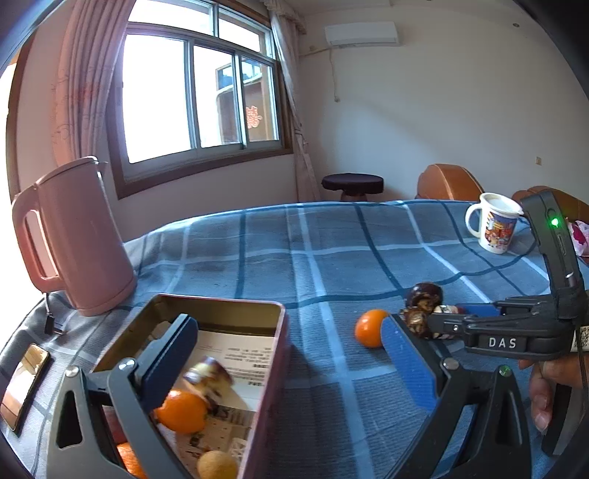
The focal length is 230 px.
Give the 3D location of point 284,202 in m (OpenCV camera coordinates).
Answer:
(-0.035, -0.494, 2.211)

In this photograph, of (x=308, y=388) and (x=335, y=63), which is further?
(x=335, y=63)

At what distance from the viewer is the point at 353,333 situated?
0.666 ft

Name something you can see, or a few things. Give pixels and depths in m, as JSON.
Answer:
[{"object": "tin", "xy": [272, 369], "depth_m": 0.133}]

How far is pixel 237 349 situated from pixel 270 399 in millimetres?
75

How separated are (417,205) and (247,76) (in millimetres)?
1987

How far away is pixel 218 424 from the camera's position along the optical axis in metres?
0.123

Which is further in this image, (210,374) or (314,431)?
(210,374)

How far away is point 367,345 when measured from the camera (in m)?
0.179

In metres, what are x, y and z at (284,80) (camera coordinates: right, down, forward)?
(-0.032, -1.748, 1.811)

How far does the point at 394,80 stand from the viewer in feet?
5.303

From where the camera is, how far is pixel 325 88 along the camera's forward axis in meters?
1.982

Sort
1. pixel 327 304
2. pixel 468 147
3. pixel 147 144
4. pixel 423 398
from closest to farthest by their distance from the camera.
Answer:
pixel 423 398
pixel 327 304
pixel 147 144
pixel 468 147

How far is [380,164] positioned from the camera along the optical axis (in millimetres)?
2135

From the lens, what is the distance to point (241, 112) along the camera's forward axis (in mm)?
1527

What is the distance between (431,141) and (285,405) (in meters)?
2.526

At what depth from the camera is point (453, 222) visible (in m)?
0.364

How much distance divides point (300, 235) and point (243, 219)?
0.108m
